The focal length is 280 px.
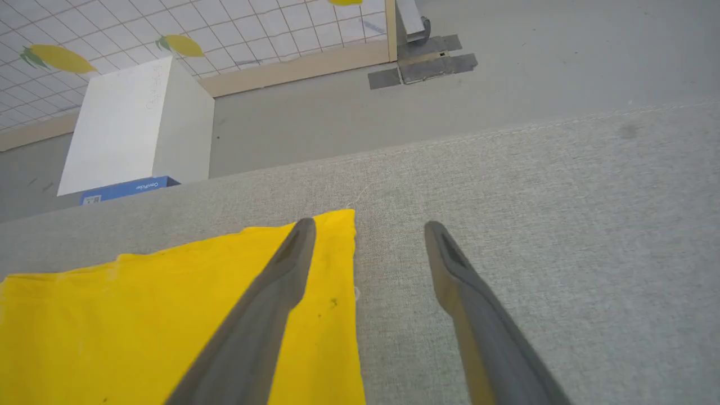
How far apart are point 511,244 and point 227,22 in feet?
2.06

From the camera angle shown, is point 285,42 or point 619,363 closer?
point 619,363

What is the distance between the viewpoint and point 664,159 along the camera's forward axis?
0.18 m

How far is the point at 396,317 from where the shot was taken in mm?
163

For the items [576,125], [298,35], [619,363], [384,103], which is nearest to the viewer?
[619,363]

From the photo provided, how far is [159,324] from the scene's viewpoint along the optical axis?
0.606 feet

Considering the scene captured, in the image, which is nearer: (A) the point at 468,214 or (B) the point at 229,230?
(A) the point at 468,214

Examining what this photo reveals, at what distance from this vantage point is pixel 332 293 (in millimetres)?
174

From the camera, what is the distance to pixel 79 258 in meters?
0.23

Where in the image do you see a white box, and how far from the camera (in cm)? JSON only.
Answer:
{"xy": [124, 124], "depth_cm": 56.3}

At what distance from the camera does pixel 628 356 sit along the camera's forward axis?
139mm

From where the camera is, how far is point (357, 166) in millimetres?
210

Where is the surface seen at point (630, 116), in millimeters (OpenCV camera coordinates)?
(189, -59, 188)

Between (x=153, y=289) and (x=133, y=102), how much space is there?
1.921 feet

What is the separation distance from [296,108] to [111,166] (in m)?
0.40

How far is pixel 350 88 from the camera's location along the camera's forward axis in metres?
0.70

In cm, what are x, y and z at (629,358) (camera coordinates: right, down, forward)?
(14.1, 8.2, 13.9)

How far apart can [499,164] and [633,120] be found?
0.326 ft
